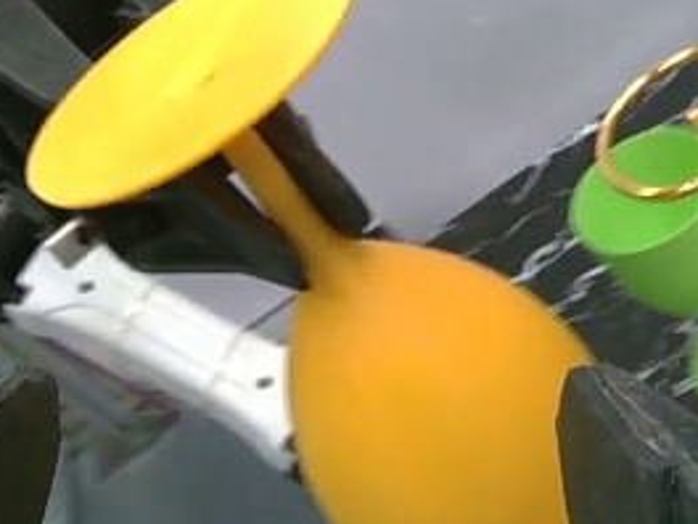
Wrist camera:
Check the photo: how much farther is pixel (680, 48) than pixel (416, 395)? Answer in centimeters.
64.3

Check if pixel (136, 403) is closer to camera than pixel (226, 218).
No.

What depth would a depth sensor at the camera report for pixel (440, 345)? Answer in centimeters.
23.0

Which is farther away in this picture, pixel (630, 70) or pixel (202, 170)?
pixel (630, 70)

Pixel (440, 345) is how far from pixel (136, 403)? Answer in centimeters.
76.3

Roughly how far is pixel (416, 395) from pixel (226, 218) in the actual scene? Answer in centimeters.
5.7

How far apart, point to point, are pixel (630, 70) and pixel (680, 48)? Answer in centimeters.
4.5

